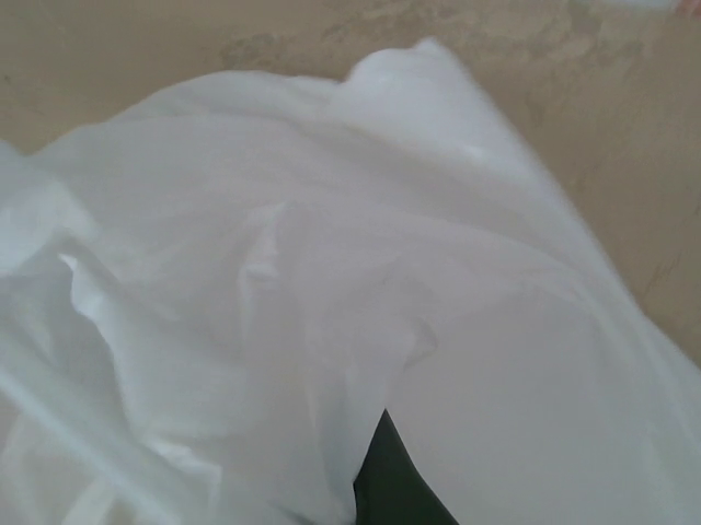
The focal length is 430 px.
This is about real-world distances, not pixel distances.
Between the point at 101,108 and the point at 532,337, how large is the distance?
440 millimetres

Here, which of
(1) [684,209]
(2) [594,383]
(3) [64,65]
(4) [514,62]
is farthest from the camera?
(3) [64,65]

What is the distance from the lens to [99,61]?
1.473ft

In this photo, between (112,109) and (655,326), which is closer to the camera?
(655,326)

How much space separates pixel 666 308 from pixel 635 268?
3.3 cm

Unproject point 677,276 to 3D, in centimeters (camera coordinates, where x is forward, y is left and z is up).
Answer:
(29.9, -23.1, -1.1)

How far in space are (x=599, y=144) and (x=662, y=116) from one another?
0.057 meters

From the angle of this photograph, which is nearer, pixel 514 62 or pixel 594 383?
pixel 594 383

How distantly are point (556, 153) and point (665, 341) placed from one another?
0.522 ft

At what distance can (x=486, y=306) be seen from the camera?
278mm

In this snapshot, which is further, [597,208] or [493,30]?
[493,30]

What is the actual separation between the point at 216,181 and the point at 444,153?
176 millimetres

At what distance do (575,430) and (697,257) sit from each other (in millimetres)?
159

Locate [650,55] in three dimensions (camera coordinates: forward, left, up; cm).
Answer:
(36.9, -26.1, 17.7)

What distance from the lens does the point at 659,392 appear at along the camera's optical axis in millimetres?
271

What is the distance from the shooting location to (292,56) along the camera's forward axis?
1.370 feet

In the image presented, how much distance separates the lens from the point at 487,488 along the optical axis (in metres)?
0.234

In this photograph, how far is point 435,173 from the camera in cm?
33.4

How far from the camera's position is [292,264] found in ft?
0.941

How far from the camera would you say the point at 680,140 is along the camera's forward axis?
0.336 meters

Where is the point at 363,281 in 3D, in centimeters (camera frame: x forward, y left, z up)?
(28.2, -1.0, -1.4)

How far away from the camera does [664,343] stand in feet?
0.926

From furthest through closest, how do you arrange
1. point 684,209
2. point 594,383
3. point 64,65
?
point 64,65, point 684,209, point 594,383
